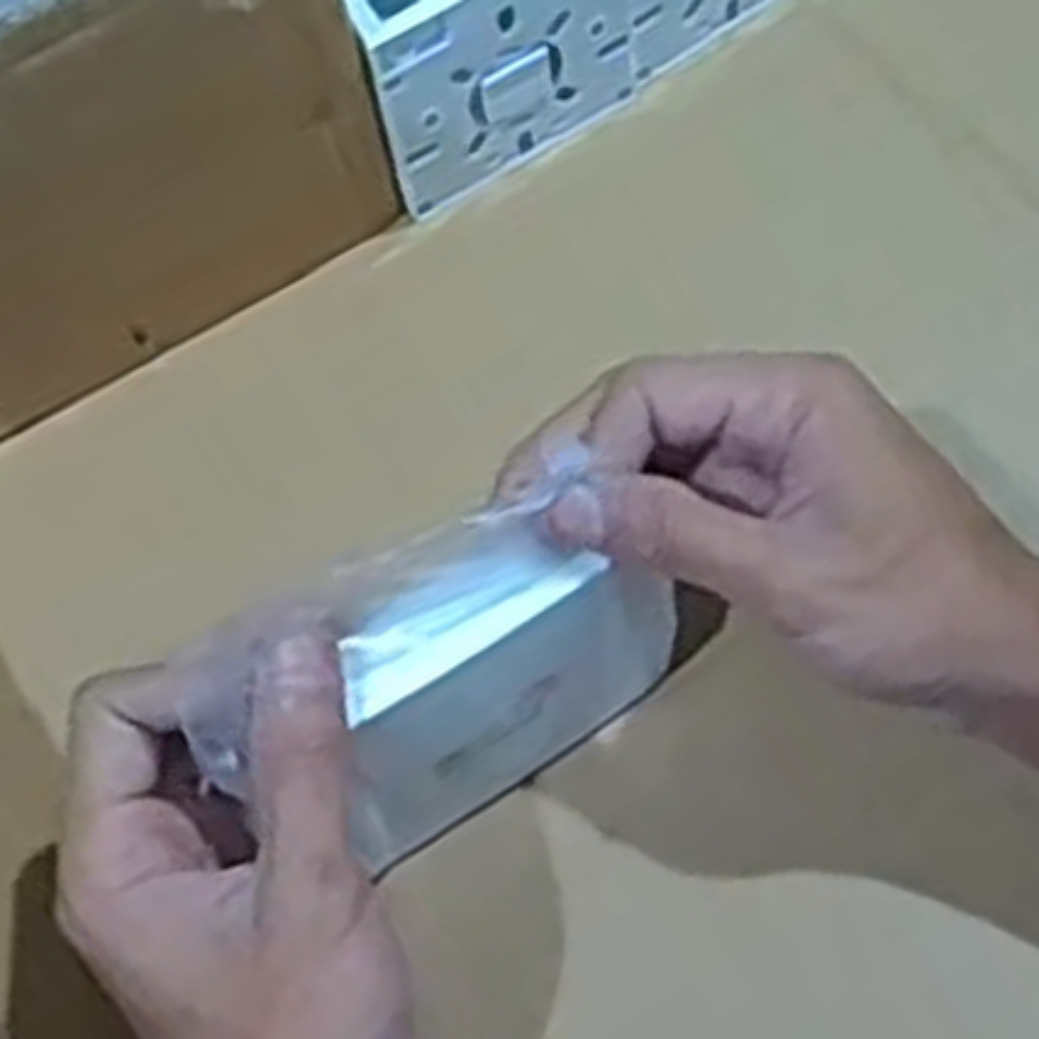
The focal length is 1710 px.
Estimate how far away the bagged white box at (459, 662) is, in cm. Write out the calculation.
Endpoints: (183, 741), (587, 481)
Actual size ≈ 11.9 cm
Size in pixels = √((587 − 183)² + (741 − 481)²) = 480 px
Depth = focal length × actual size / size in pixels = 1710 × 11.9 / 480 = 42.4 cm
